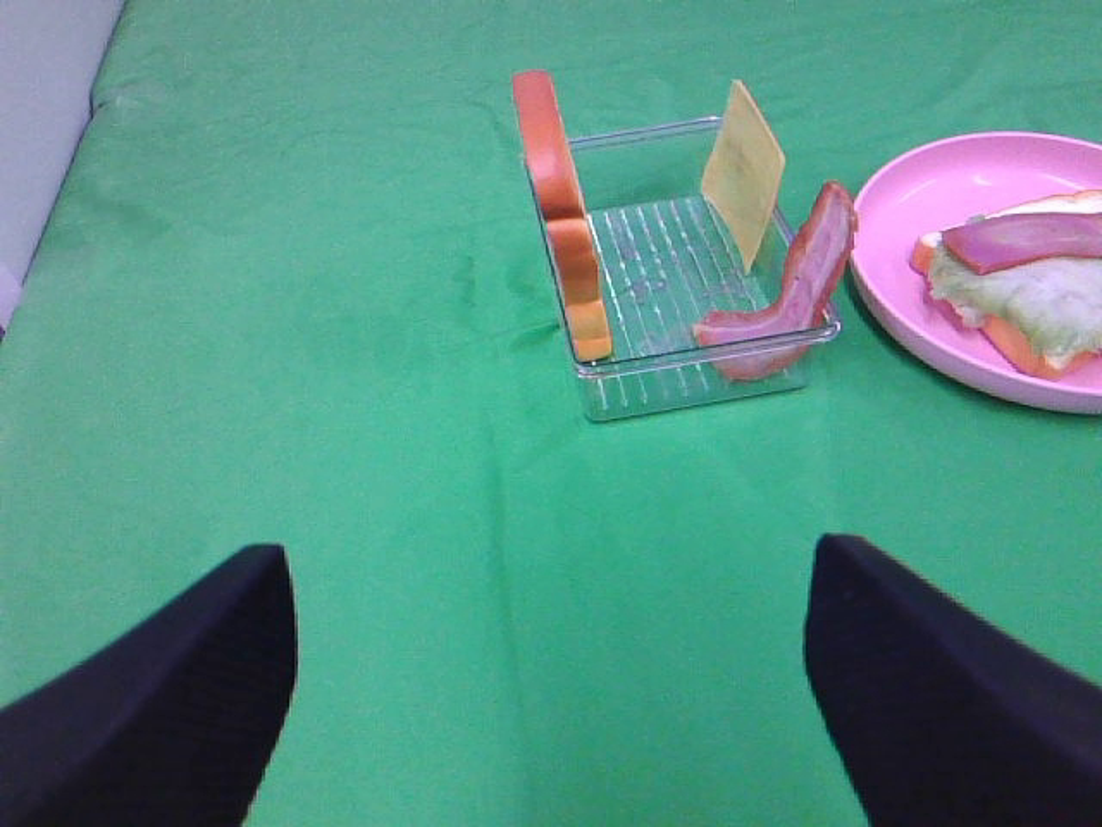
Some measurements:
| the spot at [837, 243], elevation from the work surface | 7.9cm |
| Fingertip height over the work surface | 24.7cm |
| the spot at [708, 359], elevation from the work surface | 3.3cm |
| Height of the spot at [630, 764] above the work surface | 0.0cm |
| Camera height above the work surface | 36.0cm |
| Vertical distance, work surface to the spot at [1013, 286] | 4.2cm |
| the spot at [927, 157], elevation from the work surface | 3.0cm |
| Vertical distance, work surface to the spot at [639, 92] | 0.0cm |
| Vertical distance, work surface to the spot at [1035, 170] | 1.7cm |
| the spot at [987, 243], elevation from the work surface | 4.1cm |
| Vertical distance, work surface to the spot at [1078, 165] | 2.3cm |
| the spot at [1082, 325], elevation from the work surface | 4.2cm |
